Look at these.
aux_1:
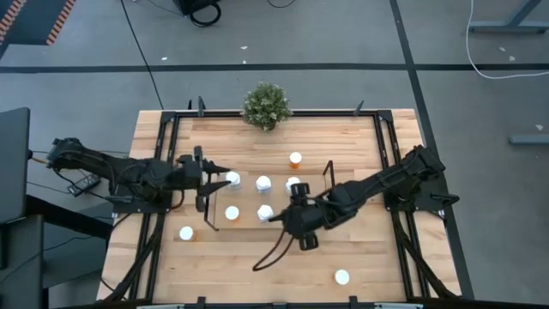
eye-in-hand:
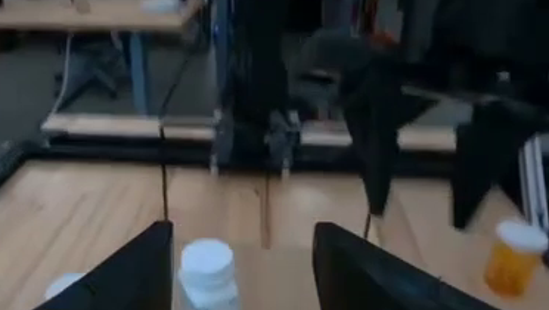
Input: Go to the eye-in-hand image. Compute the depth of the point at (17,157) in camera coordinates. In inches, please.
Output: 28.2 inches
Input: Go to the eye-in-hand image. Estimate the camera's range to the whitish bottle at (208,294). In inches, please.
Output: 13.5 inches
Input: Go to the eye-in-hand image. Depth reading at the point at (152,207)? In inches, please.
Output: 25.2 inches
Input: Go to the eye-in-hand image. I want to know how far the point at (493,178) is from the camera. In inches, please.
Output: 12.1 inches
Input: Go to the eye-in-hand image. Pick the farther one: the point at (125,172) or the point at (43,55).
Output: the point at (43,55)
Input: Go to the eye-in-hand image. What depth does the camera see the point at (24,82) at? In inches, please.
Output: 142.0 inches
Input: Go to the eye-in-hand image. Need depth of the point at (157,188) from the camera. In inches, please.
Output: 27.0 inches
